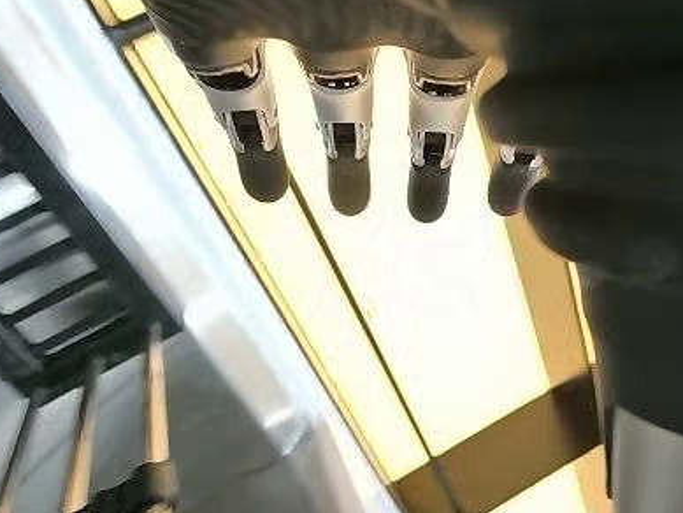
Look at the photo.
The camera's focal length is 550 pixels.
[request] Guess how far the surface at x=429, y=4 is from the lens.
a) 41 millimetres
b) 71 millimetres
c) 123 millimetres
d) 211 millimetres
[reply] b) 71 millimetres
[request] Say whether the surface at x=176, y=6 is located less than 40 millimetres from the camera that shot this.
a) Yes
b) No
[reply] b) No
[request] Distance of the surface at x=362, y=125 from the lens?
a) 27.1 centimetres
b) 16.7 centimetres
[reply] b) 16.7 centimetres
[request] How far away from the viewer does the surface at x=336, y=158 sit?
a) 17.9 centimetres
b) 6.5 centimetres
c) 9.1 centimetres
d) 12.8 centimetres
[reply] a) 17.9 centimetres
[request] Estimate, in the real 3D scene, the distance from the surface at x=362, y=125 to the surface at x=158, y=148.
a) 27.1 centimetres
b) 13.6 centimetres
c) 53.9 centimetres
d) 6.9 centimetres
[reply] a) 27.1 centimetres
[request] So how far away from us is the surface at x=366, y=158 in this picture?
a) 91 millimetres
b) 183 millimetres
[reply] b) 183 millimetres
